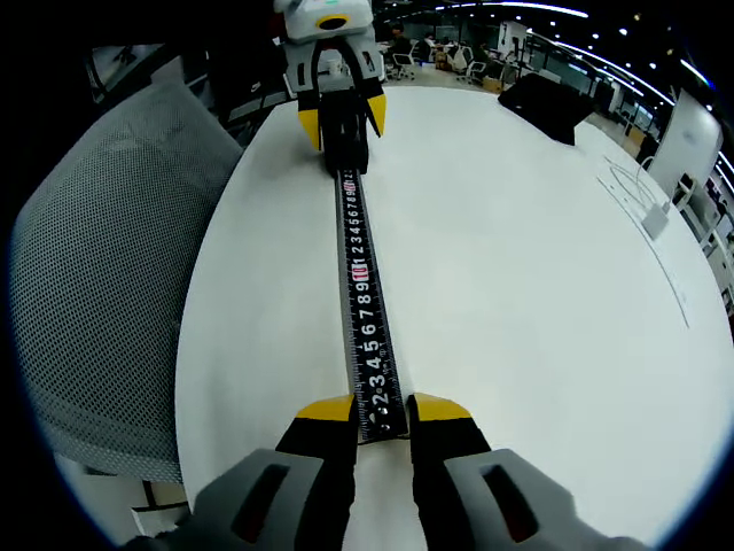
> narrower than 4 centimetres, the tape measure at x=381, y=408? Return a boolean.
true
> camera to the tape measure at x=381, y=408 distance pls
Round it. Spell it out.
eleven centimetres
